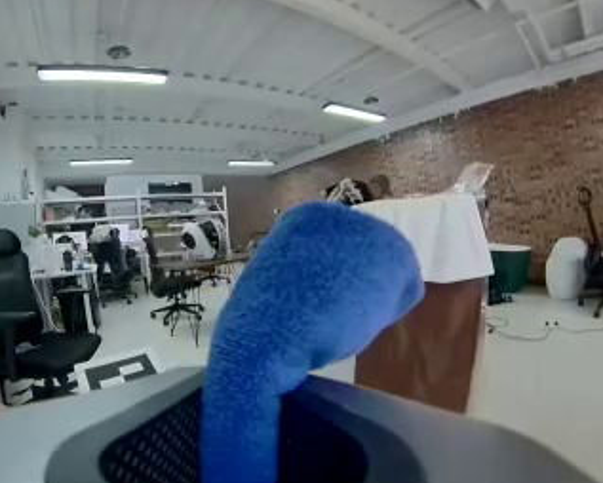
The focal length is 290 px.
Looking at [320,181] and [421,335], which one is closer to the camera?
[421,335]

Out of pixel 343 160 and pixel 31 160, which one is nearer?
pixel 31 160

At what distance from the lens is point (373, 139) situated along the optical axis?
4818mm

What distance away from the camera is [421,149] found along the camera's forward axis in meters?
4.213

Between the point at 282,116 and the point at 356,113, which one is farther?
the point at 282,116

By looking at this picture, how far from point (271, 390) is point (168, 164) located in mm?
4832

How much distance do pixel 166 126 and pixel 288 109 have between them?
1.897m

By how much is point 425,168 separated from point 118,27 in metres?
4.217

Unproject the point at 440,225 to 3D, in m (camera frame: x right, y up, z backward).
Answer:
(0.387, 0.042, -0.784)

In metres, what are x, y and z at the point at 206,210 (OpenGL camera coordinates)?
(-1.565, 0.522, -4.546)

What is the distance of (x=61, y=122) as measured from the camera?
119.36 inches

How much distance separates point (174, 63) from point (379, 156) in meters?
3.509

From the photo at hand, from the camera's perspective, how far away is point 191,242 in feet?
8.451

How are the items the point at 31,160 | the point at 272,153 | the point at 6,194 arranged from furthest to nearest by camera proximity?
the point at 272,153 > the point at 31,160 > the point at 6,194

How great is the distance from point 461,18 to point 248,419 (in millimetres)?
3429

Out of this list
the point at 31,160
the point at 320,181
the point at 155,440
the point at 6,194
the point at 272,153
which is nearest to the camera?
the point at 155,440

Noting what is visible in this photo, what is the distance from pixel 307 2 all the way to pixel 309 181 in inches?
157.54

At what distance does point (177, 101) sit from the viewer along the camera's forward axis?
3324 millimetres

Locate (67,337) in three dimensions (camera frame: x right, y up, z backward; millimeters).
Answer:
(-1337, -589, -1292)

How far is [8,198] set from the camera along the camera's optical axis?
235.4 centimetres

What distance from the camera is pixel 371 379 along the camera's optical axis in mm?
964

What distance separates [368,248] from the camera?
9.7cm

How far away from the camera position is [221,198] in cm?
464.6
